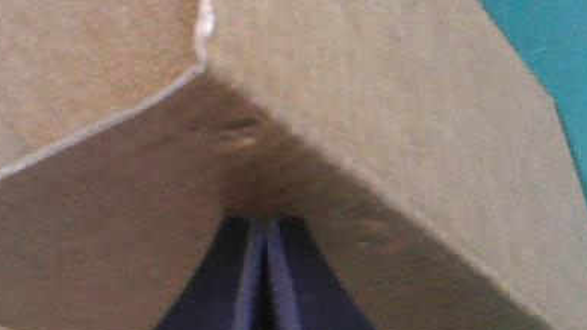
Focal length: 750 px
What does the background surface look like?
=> A plain teal surface
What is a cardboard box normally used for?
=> It is used for storing, packing or shipping things.
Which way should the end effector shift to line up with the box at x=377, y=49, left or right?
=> right
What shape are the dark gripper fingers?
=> Tapered, narrowing towards the tips
